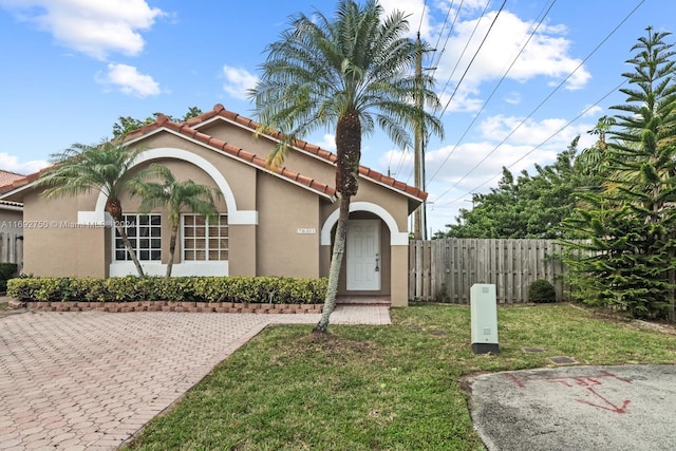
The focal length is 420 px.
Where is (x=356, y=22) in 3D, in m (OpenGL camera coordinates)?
(0.34, 3.74, -7.78)

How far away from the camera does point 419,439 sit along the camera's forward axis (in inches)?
158

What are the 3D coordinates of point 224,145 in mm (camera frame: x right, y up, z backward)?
(-3317, 2345, -12344)

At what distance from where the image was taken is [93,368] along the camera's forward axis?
21.2 ft

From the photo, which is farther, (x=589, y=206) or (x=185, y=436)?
(x=589, y=206)

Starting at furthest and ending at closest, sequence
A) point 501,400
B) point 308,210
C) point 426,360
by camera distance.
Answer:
1. point 308,210
2. point 426,360
3. point 501,400

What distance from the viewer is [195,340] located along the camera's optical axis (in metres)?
8.20

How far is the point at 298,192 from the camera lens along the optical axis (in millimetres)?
12430

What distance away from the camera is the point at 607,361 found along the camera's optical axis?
6.71 meters

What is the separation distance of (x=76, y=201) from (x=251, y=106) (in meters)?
7.11

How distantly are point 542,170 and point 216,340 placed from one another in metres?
24.0

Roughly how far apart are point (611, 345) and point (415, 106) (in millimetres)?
5800

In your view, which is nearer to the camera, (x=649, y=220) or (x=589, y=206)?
(x=649, y=220)

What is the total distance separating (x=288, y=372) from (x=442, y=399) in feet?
7.40

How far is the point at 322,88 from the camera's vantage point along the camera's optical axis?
8094 millimetres

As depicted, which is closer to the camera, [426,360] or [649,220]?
[426,360]

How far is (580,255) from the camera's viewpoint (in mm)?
13750

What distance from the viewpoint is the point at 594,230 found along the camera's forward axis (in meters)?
10.7

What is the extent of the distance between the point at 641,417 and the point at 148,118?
27.4 meters

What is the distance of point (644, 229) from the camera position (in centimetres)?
1003

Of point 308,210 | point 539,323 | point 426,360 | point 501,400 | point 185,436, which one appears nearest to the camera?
point 185,436

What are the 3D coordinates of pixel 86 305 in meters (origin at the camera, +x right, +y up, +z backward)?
(-6.88, -2.19, -11.53)

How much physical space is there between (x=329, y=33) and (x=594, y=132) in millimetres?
13586
